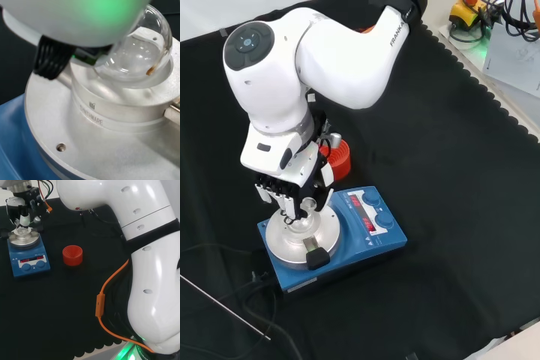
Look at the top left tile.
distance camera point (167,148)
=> ~6 in.
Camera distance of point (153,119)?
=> ~6 in.
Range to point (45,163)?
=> ~7 in.
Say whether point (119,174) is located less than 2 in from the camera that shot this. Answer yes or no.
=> No.
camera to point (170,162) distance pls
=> ~5 in.
